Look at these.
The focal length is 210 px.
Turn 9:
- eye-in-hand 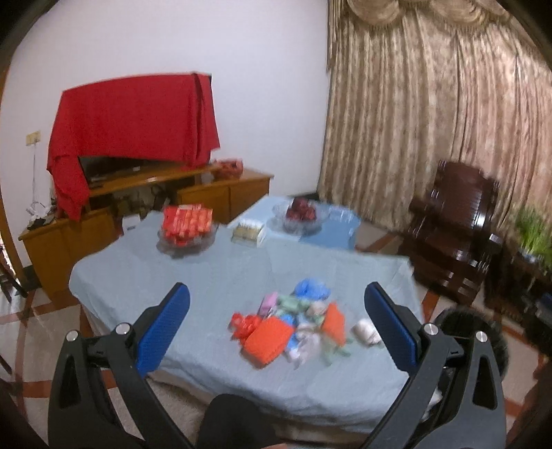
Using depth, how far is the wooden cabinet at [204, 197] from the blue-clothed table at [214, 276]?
A string stretched from the wooden cabinet at [204, 197] to the blue-clothed table at [214, 276] would measure 91 cm.
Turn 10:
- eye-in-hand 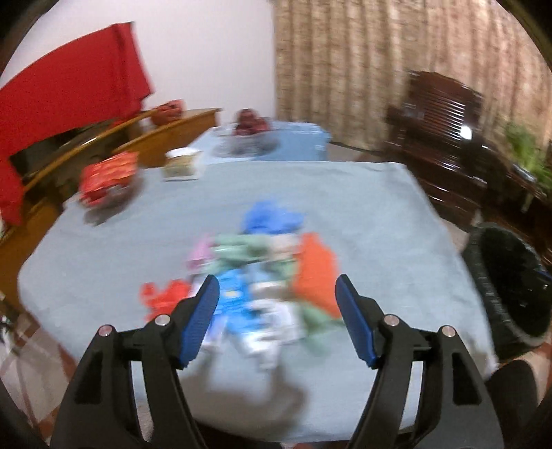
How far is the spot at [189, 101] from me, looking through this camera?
Looking through the camera, the spot at [189, 101] is about 149 cm away.
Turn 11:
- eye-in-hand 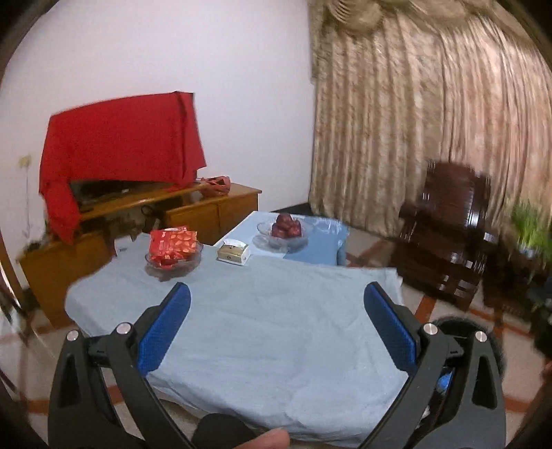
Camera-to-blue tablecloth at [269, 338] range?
The blue tablecloth at [269, 338] is at a depth of 52 cm.
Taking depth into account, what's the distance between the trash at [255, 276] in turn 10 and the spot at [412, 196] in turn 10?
The estimated distance from the spot at [412, 196] in turn 10 to the trash at [255, 276] in turn 10 is 40 cm.
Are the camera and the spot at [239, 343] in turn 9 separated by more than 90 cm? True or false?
false
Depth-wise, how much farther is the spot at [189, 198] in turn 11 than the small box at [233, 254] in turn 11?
Behind the small box at [233, 254] in turn 11, at a greater camera distance, sits the spot at [189, 198] in turn 11, by 72 cm.
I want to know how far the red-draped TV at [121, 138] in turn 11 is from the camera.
The z-distance from the camera to the red-draped TV at [121, 138] in turn 11 is 103 cm.
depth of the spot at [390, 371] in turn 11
The camera is separated from the spot at [390, 371] in turn 11 by 38 cm.
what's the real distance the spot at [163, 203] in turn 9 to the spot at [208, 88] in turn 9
The distance from the spot at [163, 203] in turn 9 to the spot at [208, 88] in turn 9 is 94 cm.
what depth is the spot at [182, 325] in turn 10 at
The spot at [182, 325] in turn 10 appears at a camera distance of 7 cm.
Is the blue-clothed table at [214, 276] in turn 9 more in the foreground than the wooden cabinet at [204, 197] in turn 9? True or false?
true
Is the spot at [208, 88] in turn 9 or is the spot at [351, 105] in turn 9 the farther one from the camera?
From the camera's viewpoint, the farther of the spot at [208, 88] in turn 9 and the spot at [351, 105] in turn 9 is the spot at [351, 105] in turn 9.
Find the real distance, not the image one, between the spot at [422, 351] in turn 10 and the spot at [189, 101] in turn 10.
In the real scene, the spot at [422, 351] in turn 10 and the spot at [189, 101] in turn 10 are separated by 200 cm, point to point.
